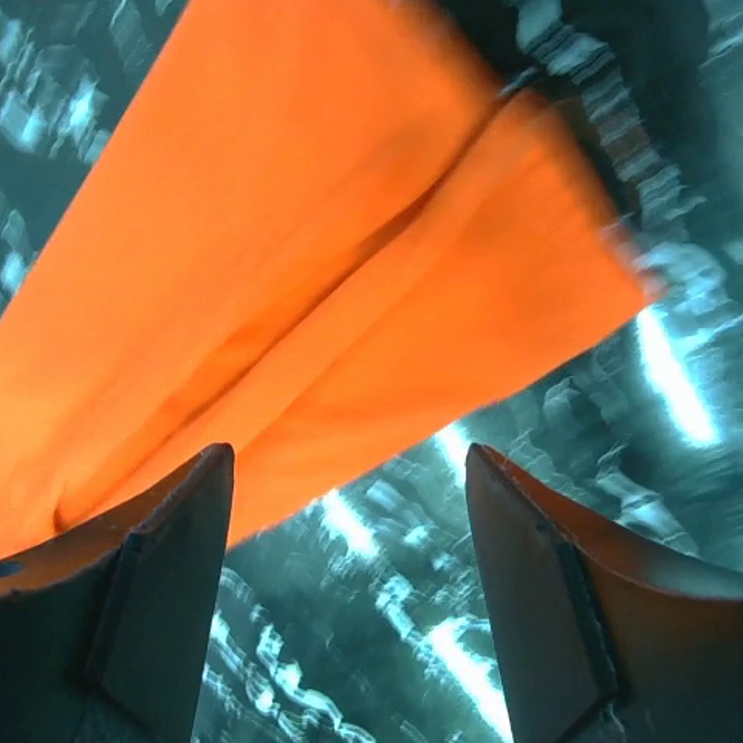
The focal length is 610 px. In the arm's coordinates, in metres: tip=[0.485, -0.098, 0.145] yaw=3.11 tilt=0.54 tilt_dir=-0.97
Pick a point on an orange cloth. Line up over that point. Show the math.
Orange cloth: at (325, 248)
Going straight down, the gripper lands at: (450, 303)
Offset right in the image ≈ -0.057 m
Offset up in the image ≈ 0.019 m
Image right, in the arm's axes = (cos(yaw), sin(yaw)) = (cos(3.11), sin(3.11)) = (-1.000, 0.032)
Image up, in the arm's axes = (-sin(yaw), cos(yaw)) = (-0.032, -1.000)
Move = offset right × image right + offset up × image up = -0.057 × (-1.000, 0.032) + 0.019 × (-0.032, -1.000) = (0.056, -0.021) m
Goal = tip + move = (0.485, -0.098) + (0.056, -0.021) = (0.541, -0.119) m
Distance to move = √(0.056² + (-0.021)²) = 0.060 m
Already lined up (within 0.02 m)? 0.060 ≥ 0.02, so no
